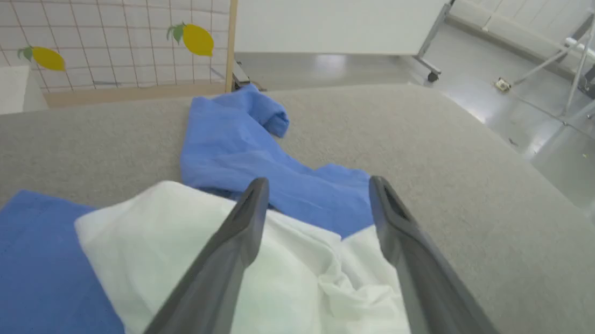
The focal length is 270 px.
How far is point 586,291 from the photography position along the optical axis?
0.842ft

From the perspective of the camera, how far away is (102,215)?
0.128 m

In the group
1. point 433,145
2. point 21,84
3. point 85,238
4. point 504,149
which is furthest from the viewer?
point 21,84

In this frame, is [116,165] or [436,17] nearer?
[116,165]

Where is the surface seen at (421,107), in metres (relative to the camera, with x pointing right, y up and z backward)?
(0.221, 0.107, -0.459)

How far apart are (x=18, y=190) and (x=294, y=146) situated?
8.84 inches

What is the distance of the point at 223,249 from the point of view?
0.248 ft

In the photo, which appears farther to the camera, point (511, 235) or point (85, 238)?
point (511, 235)

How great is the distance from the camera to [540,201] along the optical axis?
1.131 ft

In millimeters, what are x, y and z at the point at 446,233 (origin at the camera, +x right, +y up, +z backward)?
(149, -66, -256)

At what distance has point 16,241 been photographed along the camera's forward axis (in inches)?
6.34

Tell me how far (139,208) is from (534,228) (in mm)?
409

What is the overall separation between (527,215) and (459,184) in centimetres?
9.9

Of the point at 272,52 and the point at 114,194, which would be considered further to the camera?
the point at 272,52

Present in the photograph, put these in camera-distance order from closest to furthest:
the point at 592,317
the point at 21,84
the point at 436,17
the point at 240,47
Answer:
1. the point at 592,317
2. the point at 21,84
3. the point at 240,47
4. the point at 436,17

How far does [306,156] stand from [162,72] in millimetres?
649

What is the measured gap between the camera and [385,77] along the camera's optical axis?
1392mm

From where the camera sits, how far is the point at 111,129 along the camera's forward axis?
0.248 m

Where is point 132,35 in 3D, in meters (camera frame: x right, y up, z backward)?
(-0.403, 0.322, -0.640)

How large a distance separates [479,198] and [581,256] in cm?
14.6

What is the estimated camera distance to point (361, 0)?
3.609 ft

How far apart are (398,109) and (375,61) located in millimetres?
1204

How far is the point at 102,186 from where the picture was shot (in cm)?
20.2
